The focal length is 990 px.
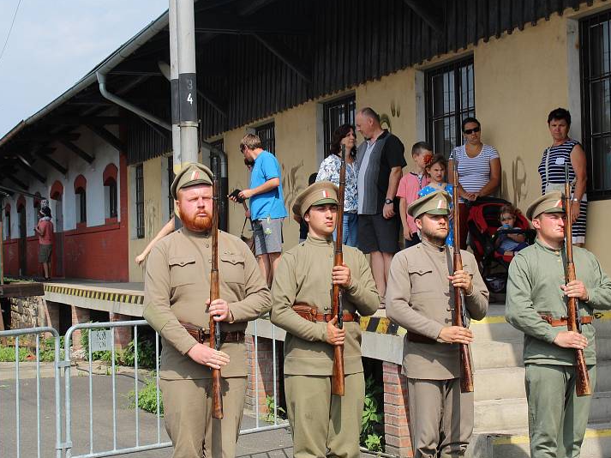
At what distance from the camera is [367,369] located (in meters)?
8.95

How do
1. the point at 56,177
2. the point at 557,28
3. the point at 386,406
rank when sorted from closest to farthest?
the point at 386,406 < the point at 557,28 < the point at 56,177

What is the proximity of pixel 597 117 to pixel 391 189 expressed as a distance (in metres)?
2.06

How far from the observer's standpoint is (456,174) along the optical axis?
220 inches

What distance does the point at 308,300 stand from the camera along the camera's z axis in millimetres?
5534

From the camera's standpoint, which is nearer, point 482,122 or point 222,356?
point 222,356

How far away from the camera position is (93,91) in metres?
18.3

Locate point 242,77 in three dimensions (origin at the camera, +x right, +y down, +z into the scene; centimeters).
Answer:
(-107, -259, 1687)

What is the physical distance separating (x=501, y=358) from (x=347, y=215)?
105 inches

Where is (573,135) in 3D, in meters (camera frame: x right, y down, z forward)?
(2.56, -0.89, 9.42)

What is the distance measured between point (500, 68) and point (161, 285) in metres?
6.34

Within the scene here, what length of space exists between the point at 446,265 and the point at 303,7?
30.8ft

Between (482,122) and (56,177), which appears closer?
(482,122)

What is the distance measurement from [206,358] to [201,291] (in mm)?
398

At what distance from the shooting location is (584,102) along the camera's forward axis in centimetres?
940

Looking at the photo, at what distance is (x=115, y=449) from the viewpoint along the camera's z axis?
7.54 metres

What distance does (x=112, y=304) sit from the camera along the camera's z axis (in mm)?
15797

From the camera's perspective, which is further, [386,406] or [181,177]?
[386,406]

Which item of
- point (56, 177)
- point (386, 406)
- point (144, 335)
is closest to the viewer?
point (386, 406)

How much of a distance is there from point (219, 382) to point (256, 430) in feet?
10.8

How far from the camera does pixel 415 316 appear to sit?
5.53 meters

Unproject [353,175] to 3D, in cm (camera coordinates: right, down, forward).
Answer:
(47, -52, 959)

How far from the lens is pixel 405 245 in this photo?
10548 mm
